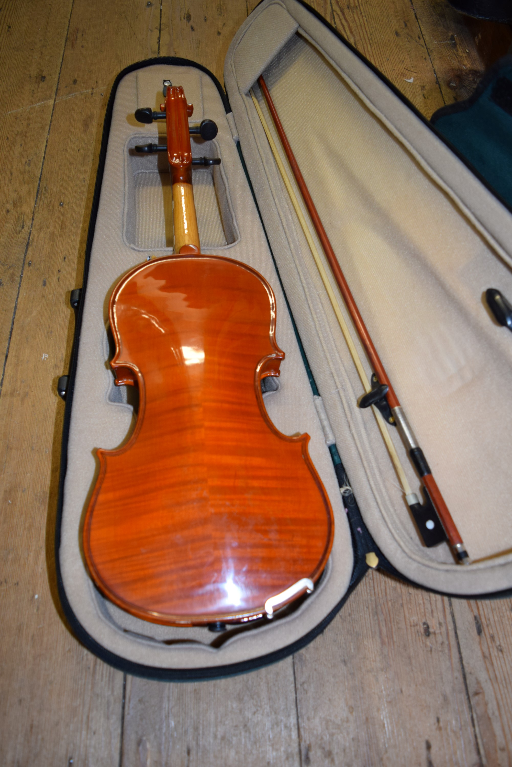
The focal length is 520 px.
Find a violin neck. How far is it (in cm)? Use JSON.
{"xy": [180, 170], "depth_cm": 64.8}
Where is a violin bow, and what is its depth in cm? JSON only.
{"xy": [381, 379], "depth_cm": 56.4}
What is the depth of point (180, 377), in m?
0.496
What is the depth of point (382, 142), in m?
0.621
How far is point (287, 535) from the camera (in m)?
0.453
